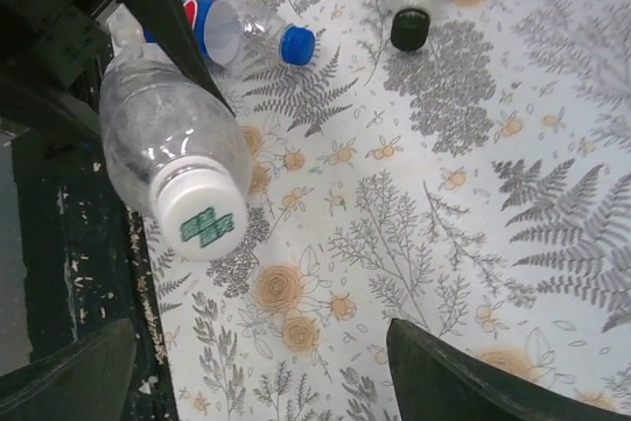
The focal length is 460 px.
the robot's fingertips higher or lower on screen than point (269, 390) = higher
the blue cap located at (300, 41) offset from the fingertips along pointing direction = 32 cm
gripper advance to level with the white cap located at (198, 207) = 3 cm
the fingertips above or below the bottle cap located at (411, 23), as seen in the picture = below
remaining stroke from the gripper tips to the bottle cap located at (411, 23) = 31 cm
